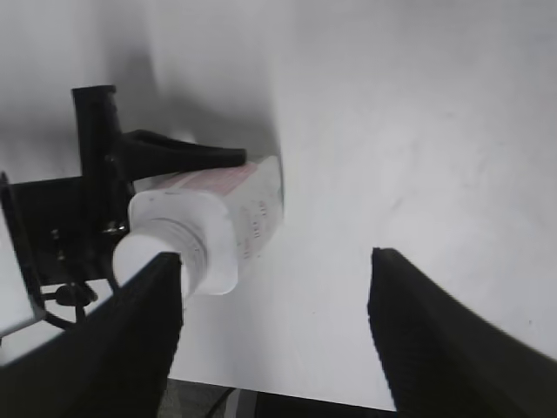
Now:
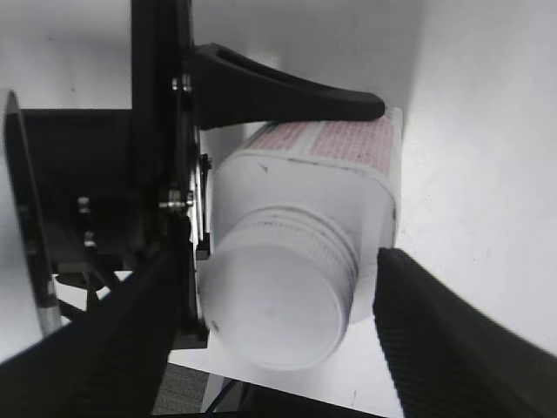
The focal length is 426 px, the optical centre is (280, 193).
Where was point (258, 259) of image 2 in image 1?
[137, 244]
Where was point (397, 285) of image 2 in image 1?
on the gripper
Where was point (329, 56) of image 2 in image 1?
[224, 128]
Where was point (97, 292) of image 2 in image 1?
[84, 307]
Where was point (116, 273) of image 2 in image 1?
[87, 282]
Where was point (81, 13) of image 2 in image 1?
[65, 119]
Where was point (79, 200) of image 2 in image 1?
[52, 232]
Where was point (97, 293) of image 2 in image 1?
[84, 307]
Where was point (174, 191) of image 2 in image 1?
[111, 222]
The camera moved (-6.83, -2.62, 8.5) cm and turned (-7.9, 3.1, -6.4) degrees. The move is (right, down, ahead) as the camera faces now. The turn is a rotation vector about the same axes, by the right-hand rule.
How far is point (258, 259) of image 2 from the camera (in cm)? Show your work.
Same point in image 1: (137, 244)
Lens distortion: small
With the camera's turn undone = (137, 244) rotated by (7.9, -3.1, 6.4) degrees = (110, 168)
Shift in x = 110 - 258 = -148 px
Pixels from centre = 110 - 280 = -170 px
Depth = (focal length * move right - pixels from centre * move ahead) / shift = (426 * (-6.83) - (-170) * 8.5) / (-148) = (-2909.58 - (-1445)) / (-148) = -1464.58 / (-148) = 9.9 cm
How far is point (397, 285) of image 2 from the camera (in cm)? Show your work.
Same point in image 1: it moves with the camera, so can't triangulate
Estimated depth ~ 10.1 cm
